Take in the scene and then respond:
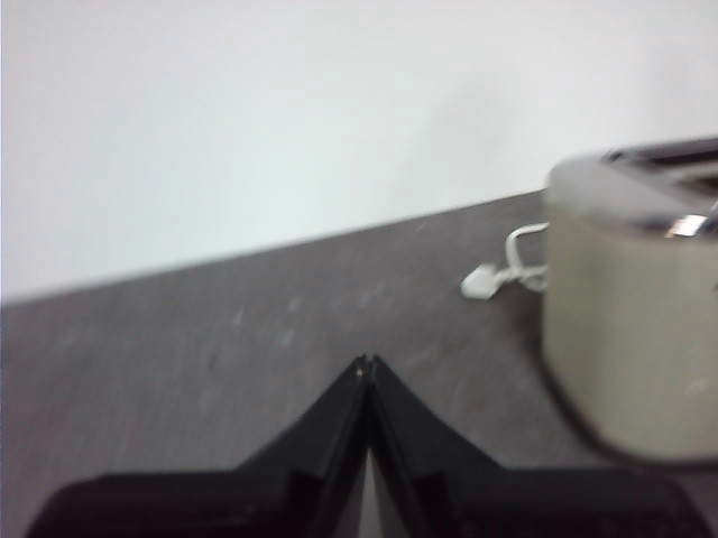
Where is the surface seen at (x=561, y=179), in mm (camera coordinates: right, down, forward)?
(124, -57, 326)

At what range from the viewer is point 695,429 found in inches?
11.50

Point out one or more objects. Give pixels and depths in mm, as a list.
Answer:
- toaster [634,303]: 274 mm

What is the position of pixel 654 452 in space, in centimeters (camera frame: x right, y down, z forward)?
(17.1, 10.9, 30.5)

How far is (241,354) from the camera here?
49.8 cm

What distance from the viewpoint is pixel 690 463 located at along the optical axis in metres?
0.316

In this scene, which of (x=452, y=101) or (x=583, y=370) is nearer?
(x=583, y=370)

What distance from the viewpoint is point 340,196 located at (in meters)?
0.728

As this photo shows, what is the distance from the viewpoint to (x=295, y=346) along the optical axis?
50.1cm

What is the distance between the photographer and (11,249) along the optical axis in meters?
0.629

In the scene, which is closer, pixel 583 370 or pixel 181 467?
pixel 583 370

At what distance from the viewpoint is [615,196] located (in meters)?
0.284

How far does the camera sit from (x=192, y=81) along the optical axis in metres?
0.613

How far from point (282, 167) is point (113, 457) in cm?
41.5

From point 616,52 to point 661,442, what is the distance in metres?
0.666

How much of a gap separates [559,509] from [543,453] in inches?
13.02

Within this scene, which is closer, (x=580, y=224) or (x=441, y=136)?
(x=580, y=224)

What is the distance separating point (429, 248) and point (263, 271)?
22.0 centimetres
